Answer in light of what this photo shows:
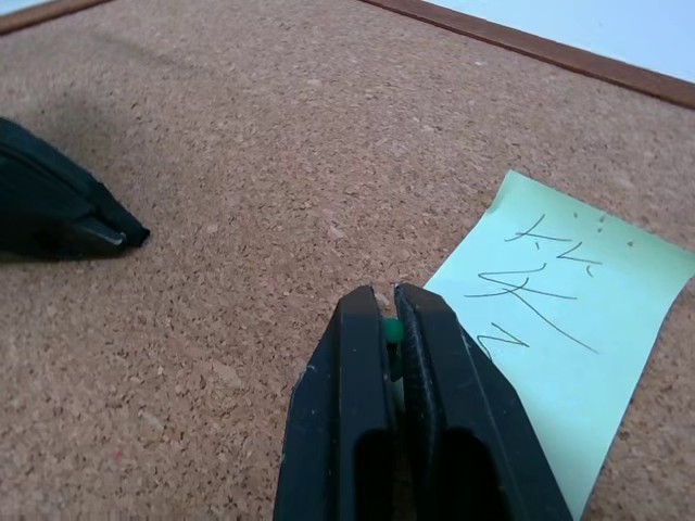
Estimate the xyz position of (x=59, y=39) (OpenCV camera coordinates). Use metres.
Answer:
(-0.134, -0.105, 0.199)

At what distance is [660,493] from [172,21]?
10.10 inches

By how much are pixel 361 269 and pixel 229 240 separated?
0.038 meters

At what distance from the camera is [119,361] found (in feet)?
0.316

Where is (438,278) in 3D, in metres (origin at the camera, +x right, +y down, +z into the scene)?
(0.025, 0.004, 0.111)

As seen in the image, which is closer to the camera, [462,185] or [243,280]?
[243,280]

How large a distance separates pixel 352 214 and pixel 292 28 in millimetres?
132

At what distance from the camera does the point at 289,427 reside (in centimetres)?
6.1

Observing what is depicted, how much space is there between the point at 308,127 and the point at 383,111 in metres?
0.030

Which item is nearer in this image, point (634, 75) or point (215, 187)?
point (215, 187)

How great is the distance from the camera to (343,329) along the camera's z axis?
0.077m

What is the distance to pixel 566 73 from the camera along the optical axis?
7.17 inches

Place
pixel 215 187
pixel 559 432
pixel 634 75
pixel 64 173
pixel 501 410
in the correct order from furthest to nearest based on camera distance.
pixel 634 75, pixel 215 187, pixel 64 173, pixel 559 432, pixel 501 410

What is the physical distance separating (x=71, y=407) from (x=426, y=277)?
8.7cm

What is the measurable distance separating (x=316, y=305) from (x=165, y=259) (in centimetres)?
4.4

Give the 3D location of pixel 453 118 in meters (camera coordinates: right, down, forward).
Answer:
(0.042, -0.053, 0.158)

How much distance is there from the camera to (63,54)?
190 mm

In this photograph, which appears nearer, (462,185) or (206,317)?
(206,317)

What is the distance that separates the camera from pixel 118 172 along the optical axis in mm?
138

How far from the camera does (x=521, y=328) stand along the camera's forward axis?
0.334ft

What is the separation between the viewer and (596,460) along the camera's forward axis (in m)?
0.083

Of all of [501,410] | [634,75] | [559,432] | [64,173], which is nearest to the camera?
[501,410]

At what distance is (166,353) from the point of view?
9.8 cm
